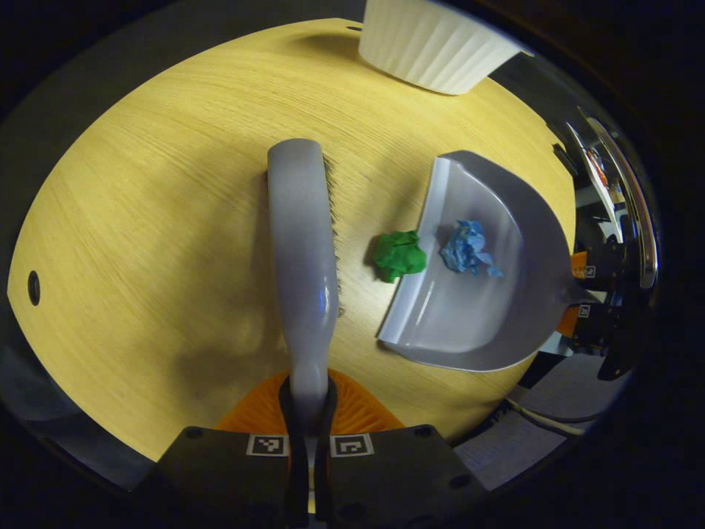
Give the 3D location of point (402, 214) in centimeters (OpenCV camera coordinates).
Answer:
(4.3, -4.7, 19.1)

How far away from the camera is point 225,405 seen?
0.155 m

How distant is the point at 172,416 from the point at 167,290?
164mm

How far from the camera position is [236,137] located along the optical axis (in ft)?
0.522

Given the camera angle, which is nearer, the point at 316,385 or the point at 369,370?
the point at 316,385

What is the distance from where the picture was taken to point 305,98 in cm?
17.1

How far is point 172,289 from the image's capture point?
149mm

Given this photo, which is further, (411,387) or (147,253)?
(411,387)

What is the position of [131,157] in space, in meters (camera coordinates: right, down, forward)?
(-0.221, -0.133, 0.133)

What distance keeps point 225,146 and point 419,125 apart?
193 mm

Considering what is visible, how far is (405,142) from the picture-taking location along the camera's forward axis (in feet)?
0.627

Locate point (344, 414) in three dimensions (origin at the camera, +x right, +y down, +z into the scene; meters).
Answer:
(0.000, 0.079, 0.088)

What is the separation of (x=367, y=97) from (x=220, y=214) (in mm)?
201

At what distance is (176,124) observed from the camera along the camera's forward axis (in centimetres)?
14.3

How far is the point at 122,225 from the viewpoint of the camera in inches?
5.32

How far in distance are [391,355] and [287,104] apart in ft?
0.931

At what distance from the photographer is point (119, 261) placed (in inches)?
5.34

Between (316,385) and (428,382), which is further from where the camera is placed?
(428,382)

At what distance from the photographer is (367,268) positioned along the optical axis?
185mm

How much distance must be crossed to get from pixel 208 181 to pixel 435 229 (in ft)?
0.656

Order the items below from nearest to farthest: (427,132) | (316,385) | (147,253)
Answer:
(316,385) → (147,253) → (427,132)

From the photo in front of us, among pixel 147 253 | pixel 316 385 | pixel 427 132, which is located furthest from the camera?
pixel 427 132

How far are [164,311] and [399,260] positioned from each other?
0.199 m
